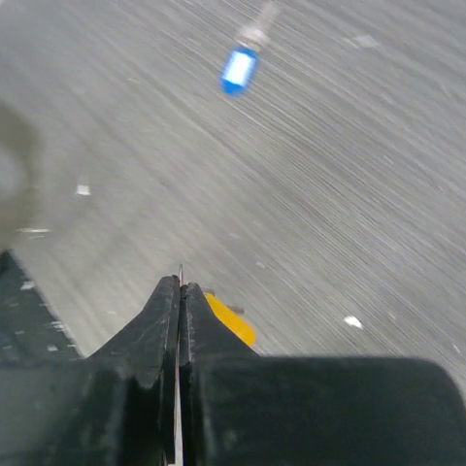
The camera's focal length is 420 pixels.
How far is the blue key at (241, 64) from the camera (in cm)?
41.2
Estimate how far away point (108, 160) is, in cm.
42.5
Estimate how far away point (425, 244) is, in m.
0.309
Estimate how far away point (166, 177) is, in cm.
39.7
